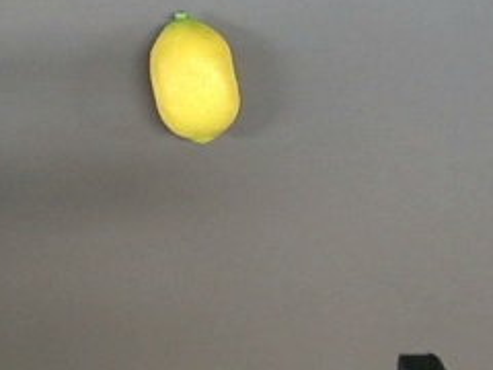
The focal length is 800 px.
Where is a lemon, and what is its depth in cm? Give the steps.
Location: (194, 75)
Edge pixels: (179, 12), (207, 143)
Size in the image = √((207 − 179)² + (143 − 12)²) = 134 px
Physical size ≈ 9.5 cm
Distance = focal length × physical size / size in the image = 800 × 9.5 / 134 = 56.7 cm
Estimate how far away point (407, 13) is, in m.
0.58
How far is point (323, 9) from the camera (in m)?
0.58
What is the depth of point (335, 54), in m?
0.59
